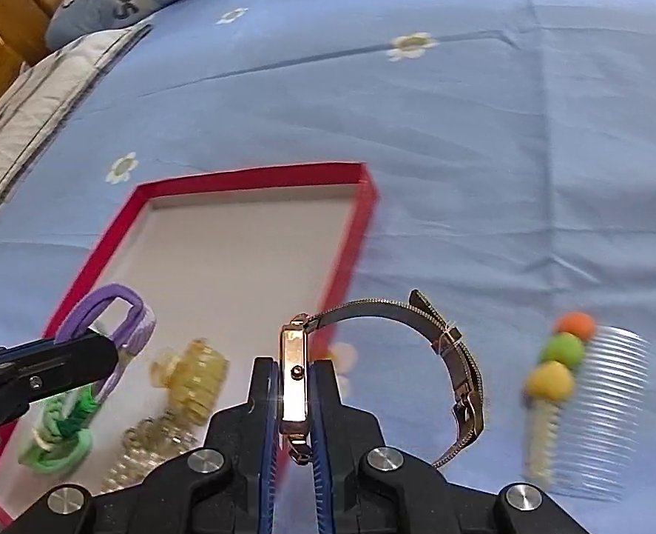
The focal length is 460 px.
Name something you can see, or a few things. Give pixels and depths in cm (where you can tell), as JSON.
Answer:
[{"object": "rose-gold watch", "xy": [295, 375], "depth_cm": 12.0}, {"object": "mesh band", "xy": [456, 361]}]

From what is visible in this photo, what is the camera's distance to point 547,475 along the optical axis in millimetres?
160

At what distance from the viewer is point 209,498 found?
7.3 centimetres

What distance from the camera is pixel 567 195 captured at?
234 mm

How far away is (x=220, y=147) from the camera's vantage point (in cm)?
39.6

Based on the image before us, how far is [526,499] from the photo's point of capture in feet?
0.229

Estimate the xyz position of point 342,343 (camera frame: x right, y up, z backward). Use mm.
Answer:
(8, -40, -238)

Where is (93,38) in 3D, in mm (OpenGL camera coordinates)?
(-435, 433, -699)

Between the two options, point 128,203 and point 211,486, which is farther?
point 128,203

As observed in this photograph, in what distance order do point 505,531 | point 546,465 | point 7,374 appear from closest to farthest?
point 505,531 → point 7,374 → point 546,465

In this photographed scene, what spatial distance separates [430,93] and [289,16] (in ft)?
0.959

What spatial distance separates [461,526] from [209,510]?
44mm

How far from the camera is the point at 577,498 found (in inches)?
5.91

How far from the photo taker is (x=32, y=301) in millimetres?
370

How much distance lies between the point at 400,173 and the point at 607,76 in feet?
0.592

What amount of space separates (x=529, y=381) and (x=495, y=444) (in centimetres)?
3.1

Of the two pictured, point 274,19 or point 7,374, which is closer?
point 7,374

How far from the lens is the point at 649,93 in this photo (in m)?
0.247
